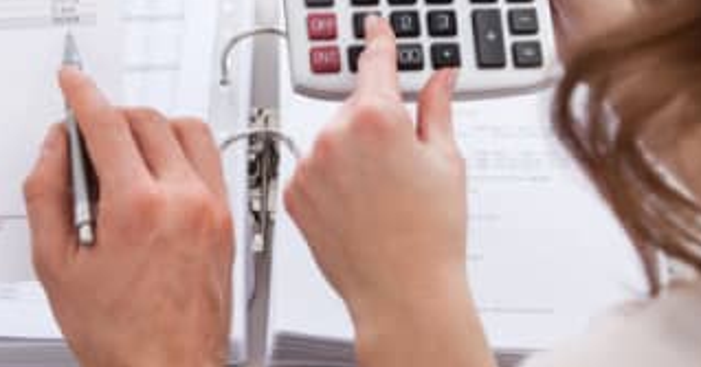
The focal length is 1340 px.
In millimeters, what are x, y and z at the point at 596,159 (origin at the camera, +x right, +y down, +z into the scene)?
(79, -8, 441)

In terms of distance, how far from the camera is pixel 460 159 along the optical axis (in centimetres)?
56

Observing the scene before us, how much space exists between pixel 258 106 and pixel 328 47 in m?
0.07

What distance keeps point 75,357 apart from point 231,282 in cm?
7

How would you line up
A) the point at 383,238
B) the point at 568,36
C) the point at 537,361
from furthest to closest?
the point at 568,36
the point at 383,238
the point at 537,361

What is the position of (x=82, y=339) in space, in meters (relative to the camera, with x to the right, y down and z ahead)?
(-0.11, 0.06, 0.54)

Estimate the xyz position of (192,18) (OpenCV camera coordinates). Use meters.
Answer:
(-0.08, -0.08, 0.65)

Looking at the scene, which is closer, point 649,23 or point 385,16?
point 649,23

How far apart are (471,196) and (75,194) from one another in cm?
18

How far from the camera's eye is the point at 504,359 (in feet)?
1.92

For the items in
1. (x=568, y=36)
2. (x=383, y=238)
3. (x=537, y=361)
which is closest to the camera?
(x=537, y=361)

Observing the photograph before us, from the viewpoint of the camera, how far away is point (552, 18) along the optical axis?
0.62 metres

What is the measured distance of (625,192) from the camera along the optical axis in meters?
0.44

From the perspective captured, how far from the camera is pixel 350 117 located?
0.54 metres

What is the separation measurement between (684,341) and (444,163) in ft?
0.68

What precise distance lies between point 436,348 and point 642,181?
4.5 inches

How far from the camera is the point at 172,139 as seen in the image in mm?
563

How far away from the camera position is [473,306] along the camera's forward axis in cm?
53

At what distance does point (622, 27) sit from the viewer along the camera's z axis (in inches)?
15.8

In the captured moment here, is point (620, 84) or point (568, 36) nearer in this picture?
point (620, 84)

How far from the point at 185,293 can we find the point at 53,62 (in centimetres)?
11

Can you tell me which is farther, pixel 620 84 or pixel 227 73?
pixel 227 73

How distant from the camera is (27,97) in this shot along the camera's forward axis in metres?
0.56
